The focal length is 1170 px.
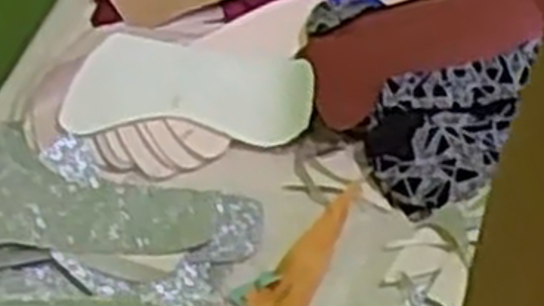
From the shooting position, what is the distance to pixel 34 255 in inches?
27.06

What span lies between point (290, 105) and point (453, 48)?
0.383ft

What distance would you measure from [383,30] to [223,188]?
0.149 metres

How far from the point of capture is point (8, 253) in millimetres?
686

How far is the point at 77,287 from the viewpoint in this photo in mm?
676

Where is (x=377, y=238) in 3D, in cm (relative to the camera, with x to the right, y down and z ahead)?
(6.3, 5.1, 69.3)

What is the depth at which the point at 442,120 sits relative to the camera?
730 mm

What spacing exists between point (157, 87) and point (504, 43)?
0.226 m

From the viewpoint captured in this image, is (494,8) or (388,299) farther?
(494,8)

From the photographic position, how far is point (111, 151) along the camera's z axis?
0.743m

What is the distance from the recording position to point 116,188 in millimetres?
727

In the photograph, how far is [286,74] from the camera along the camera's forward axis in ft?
2.418

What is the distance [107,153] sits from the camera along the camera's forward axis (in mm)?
742

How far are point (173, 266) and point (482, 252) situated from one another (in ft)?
1.018

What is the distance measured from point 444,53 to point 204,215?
18.8cm

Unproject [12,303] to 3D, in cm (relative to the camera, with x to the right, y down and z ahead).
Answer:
(-13.8, 8.1, 64.6)

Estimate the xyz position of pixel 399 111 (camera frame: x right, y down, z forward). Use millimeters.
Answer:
(80, -26, 730)

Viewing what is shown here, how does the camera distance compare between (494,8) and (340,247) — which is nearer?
(340,247)

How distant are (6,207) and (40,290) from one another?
0.061 meters

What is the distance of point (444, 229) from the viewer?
69.6 cm
